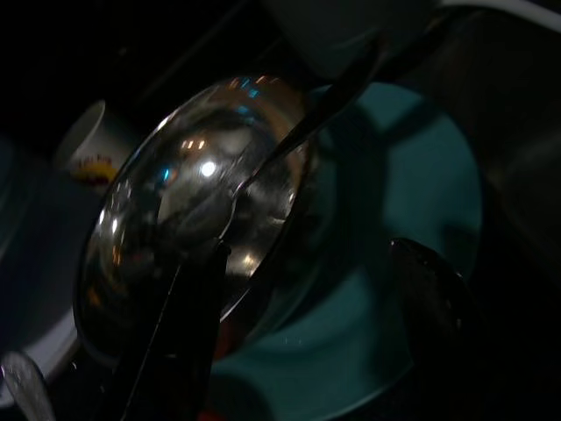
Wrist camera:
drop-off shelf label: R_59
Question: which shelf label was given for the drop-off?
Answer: R_59

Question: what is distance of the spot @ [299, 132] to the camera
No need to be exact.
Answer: Roughly 15cm.

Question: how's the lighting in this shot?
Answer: very dark and dim

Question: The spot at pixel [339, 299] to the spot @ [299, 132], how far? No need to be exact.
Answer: Roughly 9cm.

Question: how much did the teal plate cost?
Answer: i can't tell the price of the plate from a photo.

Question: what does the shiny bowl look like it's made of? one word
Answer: metal

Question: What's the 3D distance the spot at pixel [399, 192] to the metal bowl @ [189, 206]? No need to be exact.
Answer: Roughly 12cm.

